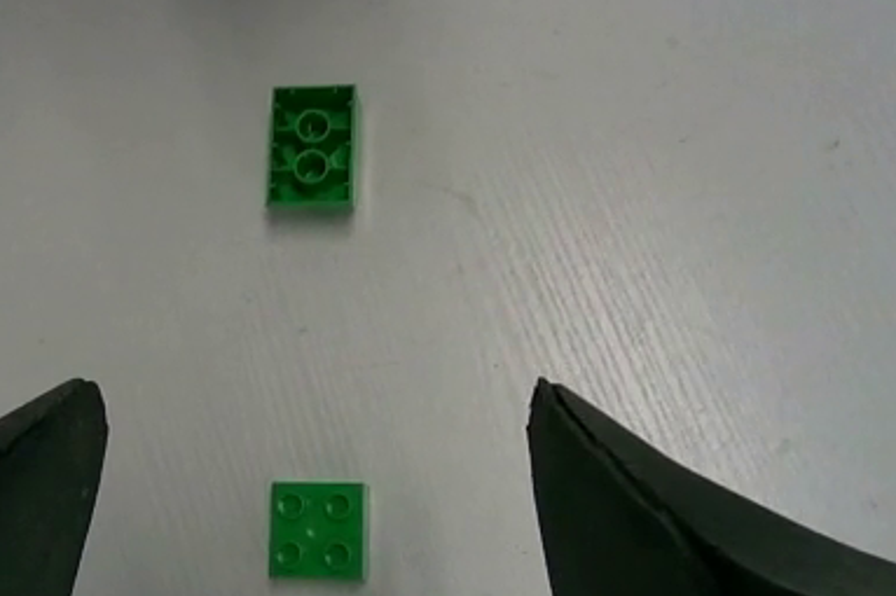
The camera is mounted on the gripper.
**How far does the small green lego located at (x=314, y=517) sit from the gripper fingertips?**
7 inches

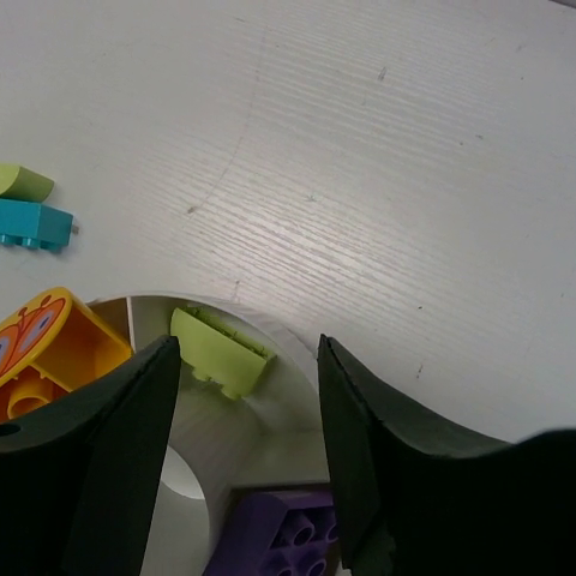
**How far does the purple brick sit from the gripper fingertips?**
2 inches

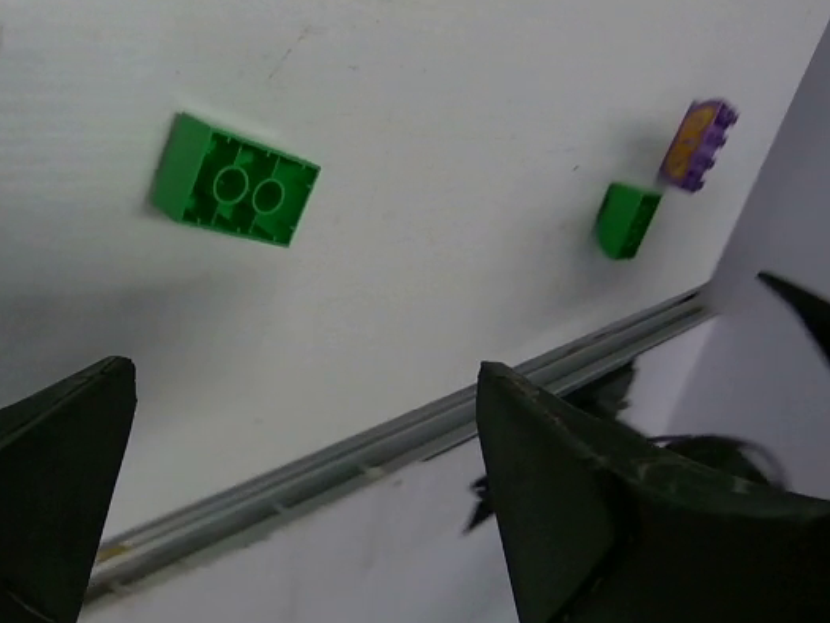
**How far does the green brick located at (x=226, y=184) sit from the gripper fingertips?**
3 inches

